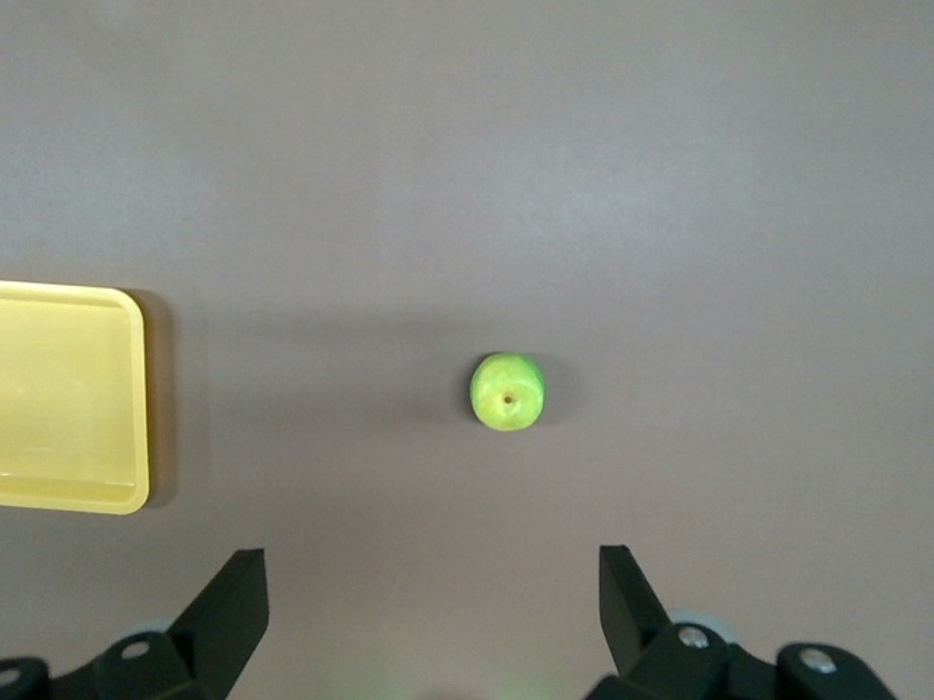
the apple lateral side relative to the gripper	Right
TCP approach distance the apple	407 millimeters
